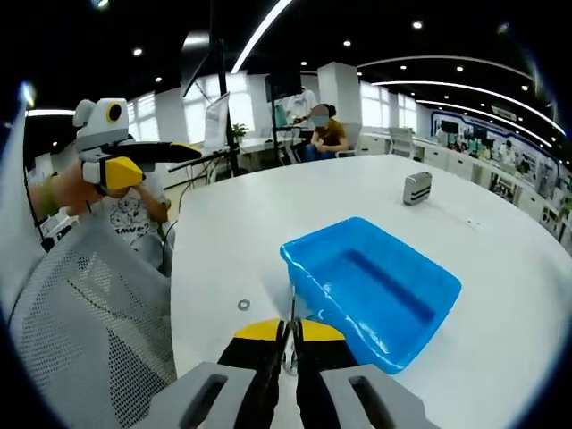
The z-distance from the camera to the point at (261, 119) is 12.5 ft.
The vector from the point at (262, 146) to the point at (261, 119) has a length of 7.9 ft.
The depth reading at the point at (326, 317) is 0.5 ft.
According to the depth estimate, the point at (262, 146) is 6.6 ft from the camera.
